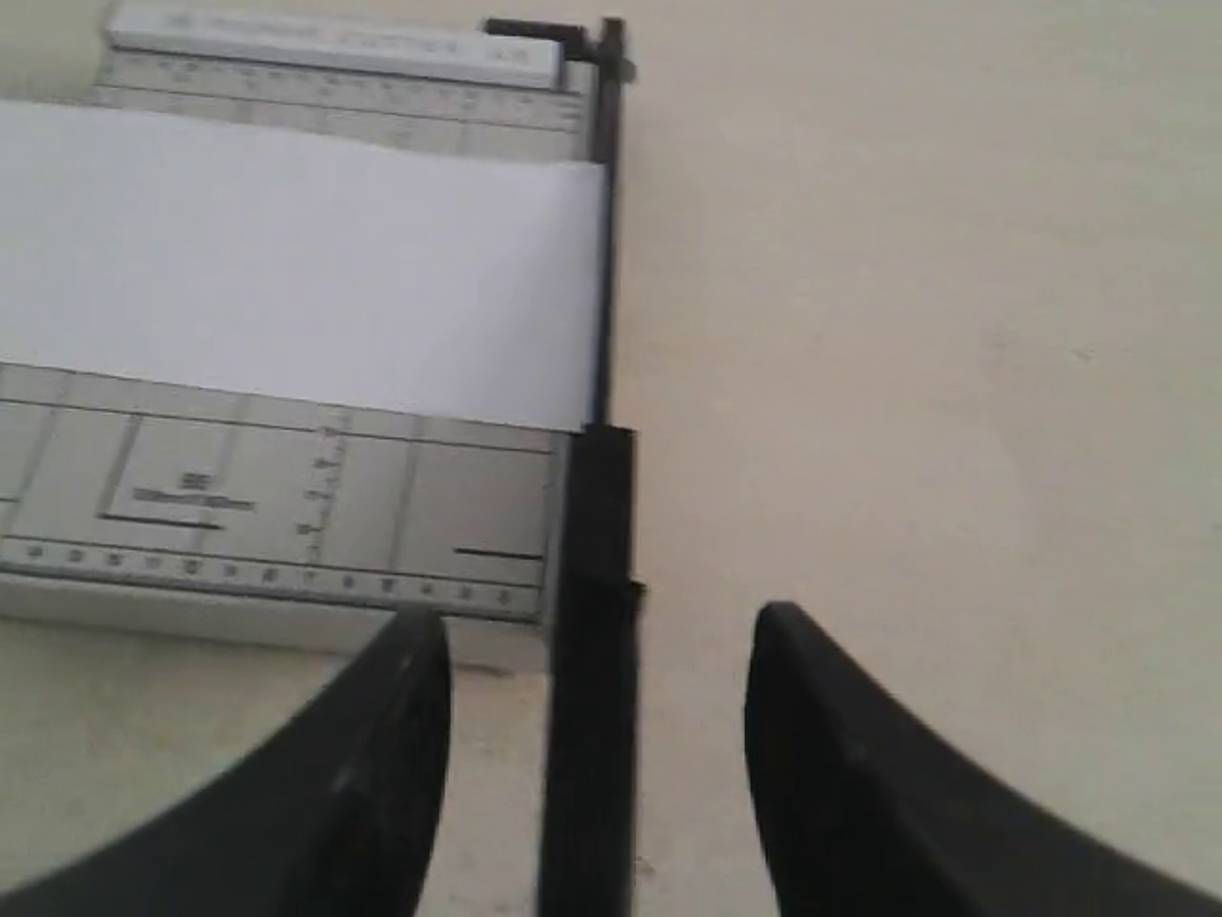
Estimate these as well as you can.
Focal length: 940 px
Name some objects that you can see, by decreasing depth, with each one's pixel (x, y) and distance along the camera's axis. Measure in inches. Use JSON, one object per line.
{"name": "white paper sheet", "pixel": [134, 245], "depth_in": 11.8}
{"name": "gray paper cutter", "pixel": [151, 507], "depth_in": 9.9}

